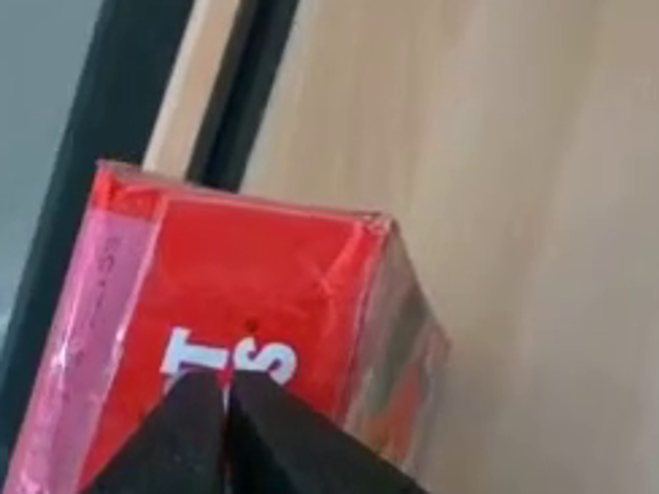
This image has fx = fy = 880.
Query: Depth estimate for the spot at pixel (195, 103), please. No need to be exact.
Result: About 29 centimetres.
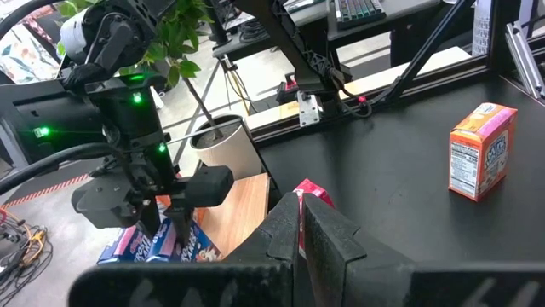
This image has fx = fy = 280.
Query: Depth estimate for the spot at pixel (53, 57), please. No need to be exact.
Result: About 476 centimetres.
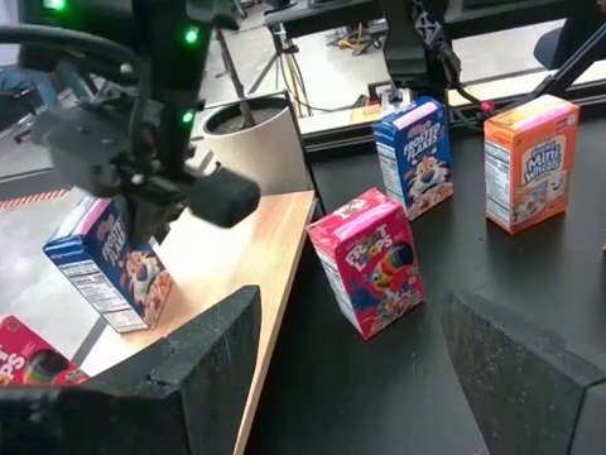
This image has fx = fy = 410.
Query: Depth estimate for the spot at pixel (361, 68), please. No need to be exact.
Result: About 330 centimetres.
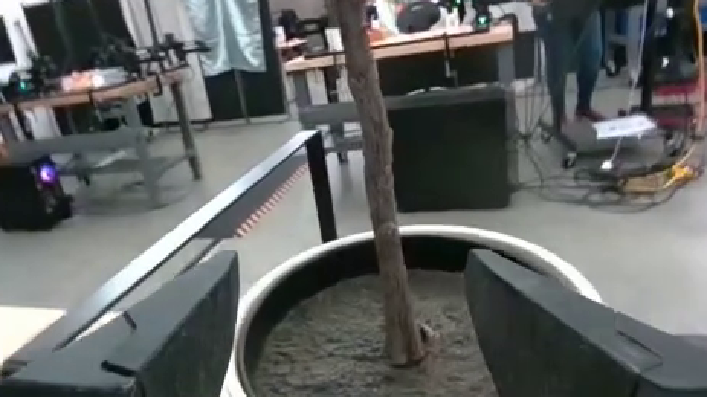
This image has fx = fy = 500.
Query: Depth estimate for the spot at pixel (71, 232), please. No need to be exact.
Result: About 298 centimetres.
